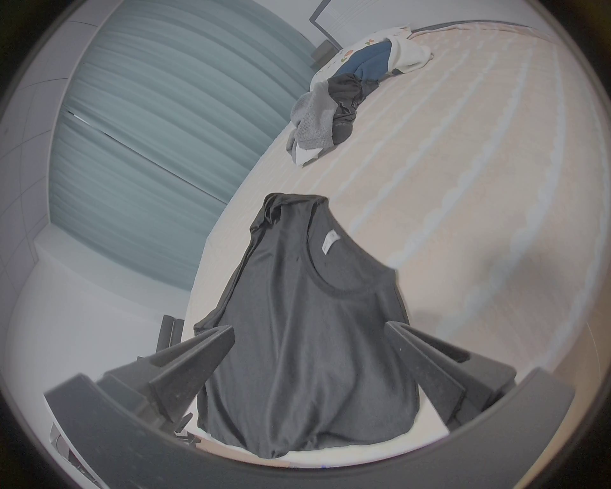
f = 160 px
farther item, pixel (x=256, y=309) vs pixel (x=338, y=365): pixel (x=256, y=309)
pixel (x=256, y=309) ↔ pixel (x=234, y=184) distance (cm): 152.4
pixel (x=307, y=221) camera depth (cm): 27.4
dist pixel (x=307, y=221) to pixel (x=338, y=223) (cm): 6.3
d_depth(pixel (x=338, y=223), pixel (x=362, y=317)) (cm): 8.5
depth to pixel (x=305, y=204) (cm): 29.0
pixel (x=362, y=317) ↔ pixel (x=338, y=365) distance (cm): 5.4
